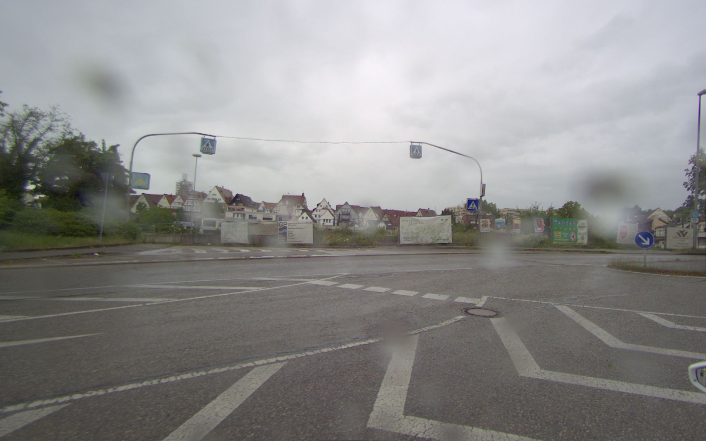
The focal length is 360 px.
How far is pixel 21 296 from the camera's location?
6.53 m

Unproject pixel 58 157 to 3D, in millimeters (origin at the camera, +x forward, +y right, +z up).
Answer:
(21245, -17425, 3730)

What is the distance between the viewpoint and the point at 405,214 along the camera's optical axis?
2458 centimetres

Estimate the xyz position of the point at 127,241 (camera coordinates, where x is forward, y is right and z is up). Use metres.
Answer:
(18.22, -11.48, -0.87)

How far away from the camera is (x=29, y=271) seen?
8.99 m

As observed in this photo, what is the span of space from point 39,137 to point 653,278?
26526mm

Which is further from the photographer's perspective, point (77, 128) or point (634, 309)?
point (77, 128)

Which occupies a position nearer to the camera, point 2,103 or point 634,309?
point 634,309

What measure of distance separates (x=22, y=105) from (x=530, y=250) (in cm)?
2614

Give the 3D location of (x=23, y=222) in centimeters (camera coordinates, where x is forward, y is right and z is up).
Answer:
(1503, -1378, 3)

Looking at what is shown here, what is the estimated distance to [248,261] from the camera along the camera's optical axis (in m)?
11.5

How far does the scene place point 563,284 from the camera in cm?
880

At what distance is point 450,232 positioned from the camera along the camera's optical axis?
81.1 feet

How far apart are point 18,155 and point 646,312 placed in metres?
26.0

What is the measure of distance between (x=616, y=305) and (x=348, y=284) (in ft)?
17.2

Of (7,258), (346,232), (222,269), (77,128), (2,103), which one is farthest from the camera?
(346,232)

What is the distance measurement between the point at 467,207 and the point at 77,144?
81.2 ft

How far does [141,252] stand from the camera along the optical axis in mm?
13463

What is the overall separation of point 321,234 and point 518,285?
21.5 metres

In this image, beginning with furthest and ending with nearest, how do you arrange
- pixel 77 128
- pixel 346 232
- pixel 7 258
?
pixel 346 232
pixel 77 128
pixel 7 258

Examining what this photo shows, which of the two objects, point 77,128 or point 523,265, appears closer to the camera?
point 523,265

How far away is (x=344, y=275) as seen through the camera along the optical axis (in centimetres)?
963

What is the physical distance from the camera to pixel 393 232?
84.8 ft
